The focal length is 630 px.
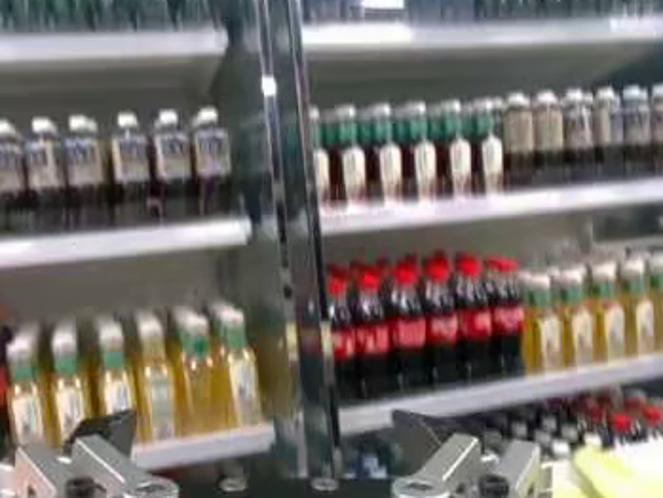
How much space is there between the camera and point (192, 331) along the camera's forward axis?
2.626ft

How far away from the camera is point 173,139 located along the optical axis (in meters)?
0.834

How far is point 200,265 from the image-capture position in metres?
1.004

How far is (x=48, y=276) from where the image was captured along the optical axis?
924mm

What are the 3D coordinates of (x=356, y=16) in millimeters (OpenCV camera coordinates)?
(33, -350, 973)

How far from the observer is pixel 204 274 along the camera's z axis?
3.306 ft

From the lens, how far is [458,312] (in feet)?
2.919

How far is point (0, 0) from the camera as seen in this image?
0.788m

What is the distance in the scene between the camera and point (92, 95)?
0.959 meters

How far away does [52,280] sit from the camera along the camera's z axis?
926 millimetres

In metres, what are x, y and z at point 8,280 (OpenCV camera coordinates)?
(-0.493, 0.047, 0.892)

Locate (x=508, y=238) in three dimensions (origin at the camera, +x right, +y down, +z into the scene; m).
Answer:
(0.319, -0.018, 1.228)
